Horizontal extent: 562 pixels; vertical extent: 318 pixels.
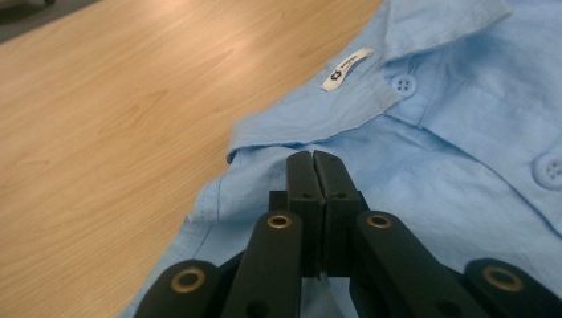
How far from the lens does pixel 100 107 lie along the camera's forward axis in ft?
0.769

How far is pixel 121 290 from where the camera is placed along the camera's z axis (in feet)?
0.515

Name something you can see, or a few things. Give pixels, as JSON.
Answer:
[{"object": "shirt", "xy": [449, 164]}, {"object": "white label", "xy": [347, 68]}]

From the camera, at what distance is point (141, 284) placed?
15.8 centimetres

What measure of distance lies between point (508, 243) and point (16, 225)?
0.284m

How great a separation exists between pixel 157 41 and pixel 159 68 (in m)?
0.041

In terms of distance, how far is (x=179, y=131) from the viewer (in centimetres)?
21.5

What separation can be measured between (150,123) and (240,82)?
0.258 ft

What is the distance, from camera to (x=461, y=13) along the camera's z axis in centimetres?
14.0

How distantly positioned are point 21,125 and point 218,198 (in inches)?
8.55

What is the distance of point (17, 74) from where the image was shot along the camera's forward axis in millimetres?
264

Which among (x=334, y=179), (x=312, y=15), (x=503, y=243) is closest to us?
(x=334, y=179)

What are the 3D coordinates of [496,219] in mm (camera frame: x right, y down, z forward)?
(114, 32, 150)

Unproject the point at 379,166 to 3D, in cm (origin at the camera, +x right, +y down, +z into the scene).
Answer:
(6.0, 0.5, 17.3)

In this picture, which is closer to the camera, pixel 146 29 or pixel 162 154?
pixel 162 154

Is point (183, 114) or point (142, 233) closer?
point (142, 233)

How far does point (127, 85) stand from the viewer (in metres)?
0.247

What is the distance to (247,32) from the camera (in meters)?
0.277
